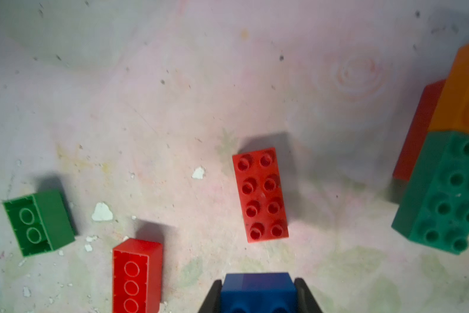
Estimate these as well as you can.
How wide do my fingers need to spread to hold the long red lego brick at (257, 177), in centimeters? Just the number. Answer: 3.2
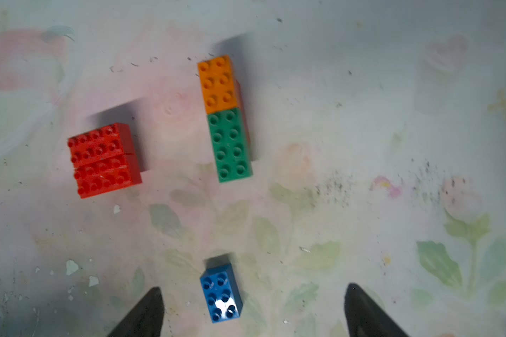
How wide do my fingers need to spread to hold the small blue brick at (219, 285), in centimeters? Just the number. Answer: 3.5
